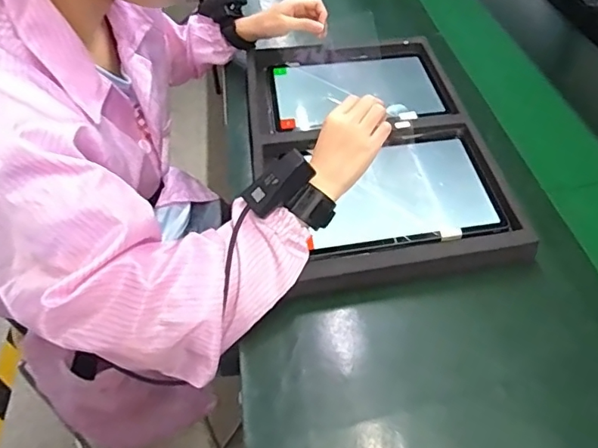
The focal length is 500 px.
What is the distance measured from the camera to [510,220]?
552 millimetres

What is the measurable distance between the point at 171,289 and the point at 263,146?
230 millimetres

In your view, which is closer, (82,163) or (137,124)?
(82,163)

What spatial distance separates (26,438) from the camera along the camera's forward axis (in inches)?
47.59

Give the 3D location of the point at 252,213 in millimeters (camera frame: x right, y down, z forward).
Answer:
(-43, -12, 496)

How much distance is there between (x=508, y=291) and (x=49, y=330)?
1.427ft

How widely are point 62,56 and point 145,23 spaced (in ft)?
0.569

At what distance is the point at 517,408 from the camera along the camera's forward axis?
45.7 centimetres

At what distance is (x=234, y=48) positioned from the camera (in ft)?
2.568

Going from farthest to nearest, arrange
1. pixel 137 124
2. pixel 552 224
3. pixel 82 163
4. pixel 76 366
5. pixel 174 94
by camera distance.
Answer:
pixel 174 94
pixel 76 366
pixel 137 124
pixel 552 224
pixel 82 163

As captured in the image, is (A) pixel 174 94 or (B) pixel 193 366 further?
(A) pixel 174 94

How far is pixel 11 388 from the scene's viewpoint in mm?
1273

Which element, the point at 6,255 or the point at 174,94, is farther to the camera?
the point at 174,94

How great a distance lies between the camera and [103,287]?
1.492 feet

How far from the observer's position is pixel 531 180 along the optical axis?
614 millimetres

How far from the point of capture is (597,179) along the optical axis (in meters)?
0.628

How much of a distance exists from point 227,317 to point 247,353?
1.56 inches

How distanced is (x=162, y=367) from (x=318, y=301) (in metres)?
0.158

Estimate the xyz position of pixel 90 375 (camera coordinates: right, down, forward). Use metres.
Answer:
(-0.270, 0.195, 0.736)

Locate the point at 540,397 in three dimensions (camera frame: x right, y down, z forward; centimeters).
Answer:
(22.5, 16.1, 45.7)

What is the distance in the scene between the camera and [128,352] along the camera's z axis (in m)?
0.479

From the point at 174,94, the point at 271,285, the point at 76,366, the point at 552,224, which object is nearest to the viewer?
the point at 271,285

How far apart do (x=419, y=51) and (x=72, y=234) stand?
22.55 inches
